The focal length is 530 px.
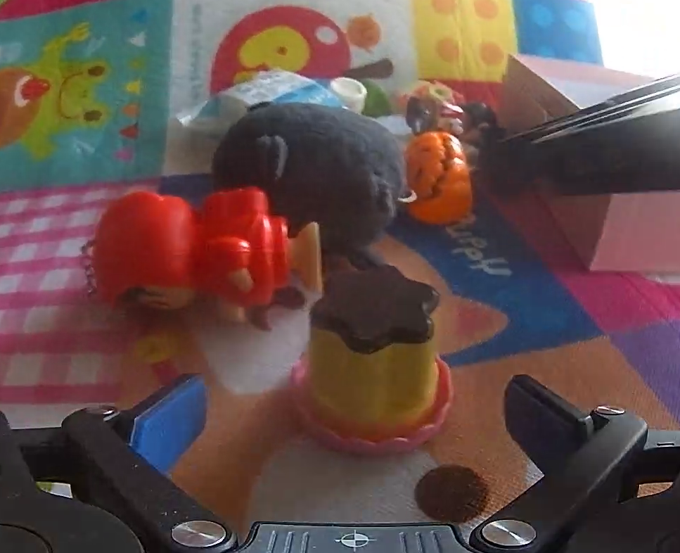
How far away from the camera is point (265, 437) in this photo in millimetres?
167

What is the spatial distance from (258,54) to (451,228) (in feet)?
0.740

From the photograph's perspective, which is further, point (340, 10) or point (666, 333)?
point (340, 10)

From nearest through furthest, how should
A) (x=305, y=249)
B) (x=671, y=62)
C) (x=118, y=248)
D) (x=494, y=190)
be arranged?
1. (x=118, y=248)
2. (x=305, y=249)
3. (x=494, y=190)
4. (x=671, y=62)

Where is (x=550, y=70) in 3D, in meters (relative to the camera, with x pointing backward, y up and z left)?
(-0.368, 0.161, -0.165)

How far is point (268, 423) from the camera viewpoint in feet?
0.563

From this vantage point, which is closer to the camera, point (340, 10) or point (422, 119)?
point (422, 119)

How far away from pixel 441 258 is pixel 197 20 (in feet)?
0.955

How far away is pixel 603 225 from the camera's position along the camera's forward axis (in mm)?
233

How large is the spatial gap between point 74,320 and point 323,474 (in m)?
0.130

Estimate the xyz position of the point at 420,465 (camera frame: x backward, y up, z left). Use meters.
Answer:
(-0.159, -0.060, -0.025)

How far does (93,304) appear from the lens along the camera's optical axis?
0.219 meters

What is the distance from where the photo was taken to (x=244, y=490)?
5.89 inches

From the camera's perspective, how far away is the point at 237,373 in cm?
19.0

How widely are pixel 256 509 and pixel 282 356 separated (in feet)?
0.219

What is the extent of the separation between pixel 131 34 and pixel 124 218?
27.5cm

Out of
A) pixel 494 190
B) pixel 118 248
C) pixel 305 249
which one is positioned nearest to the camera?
pixel 118 248

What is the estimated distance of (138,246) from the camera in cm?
18.6

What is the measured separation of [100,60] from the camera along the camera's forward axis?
37.4 centimetres

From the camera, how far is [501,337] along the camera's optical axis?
208mm

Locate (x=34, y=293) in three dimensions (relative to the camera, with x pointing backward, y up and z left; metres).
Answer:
(-0.223, -0.009, 0.147)

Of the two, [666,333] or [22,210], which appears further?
[22,210]

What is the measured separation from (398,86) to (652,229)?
0.804ft
